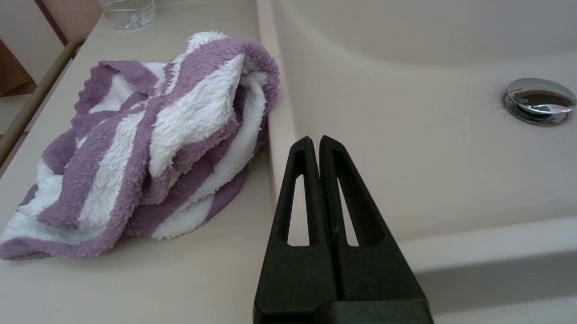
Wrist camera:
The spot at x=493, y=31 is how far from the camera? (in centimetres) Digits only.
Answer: 39.8
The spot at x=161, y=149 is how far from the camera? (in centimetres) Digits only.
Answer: 15.5
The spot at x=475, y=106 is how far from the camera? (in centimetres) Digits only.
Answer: 35.9
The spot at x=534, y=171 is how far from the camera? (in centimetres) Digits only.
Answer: 29.3
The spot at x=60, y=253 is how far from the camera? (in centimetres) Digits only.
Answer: 19.5
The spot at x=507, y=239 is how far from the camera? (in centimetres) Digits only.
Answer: 13.4
